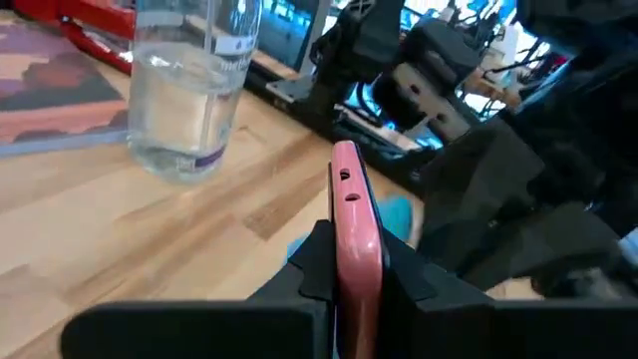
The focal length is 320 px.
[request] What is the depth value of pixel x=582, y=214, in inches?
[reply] 5.9 inches.
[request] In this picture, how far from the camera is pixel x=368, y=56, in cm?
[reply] 40.0 centimeters.
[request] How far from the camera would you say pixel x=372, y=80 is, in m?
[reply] 0.420 meters.
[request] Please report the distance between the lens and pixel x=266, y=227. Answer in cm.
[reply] 28.1 centimeters.
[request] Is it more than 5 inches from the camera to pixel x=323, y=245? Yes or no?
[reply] No.
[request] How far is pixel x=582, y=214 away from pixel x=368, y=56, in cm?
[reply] 31.1 centimeters.
